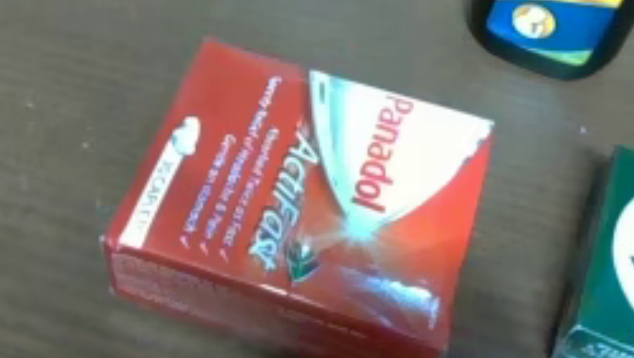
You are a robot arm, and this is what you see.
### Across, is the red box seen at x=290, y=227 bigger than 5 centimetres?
Yes

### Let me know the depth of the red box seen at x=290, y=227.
20.4 centimetres

